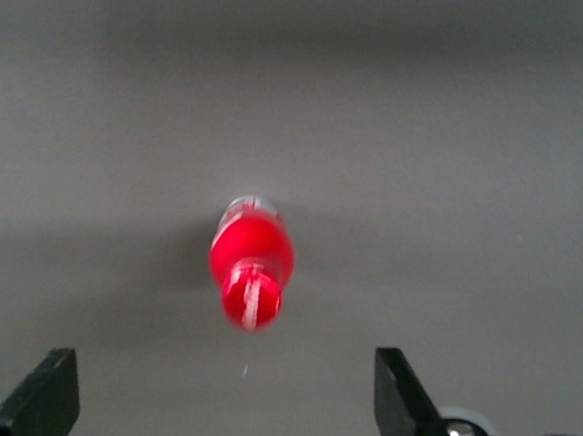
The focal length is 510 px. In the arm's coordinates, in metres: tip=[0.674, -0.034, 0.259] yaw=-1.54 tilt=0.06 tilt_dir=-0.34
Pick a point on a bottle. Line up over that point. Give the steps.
Bottle: pixel (249, 257)
Where the gripper would land: (229, 276)
Offset right in the image ≈ 0.009 m
Offset up in the image ≈ 0.006 m
Image right, in the arm's axes = (cos(yaw), sin(yaw)) = (cos(-1.54), sin(-1.54)) = (0.031, -1.000)
Image up, in the arm's axes = (-sin(yaw), cos(yaw)) = (1.000, 0.031)
Move = offset right × image right + offset up × image up = 0.009 × (0.031, -1.000) + 0.006 × (1.000, 0.031) = (0.006, -0.009) m
New position = tip + move = (0.674, -0.034) + (0.006, -0.009) = (0.680, -0.043) m
Distance to move = √(0.006² + (-0.009)²) = 0.011 m
Lined up already (within 0.02 m)? 0.011 < 0.02, so yes
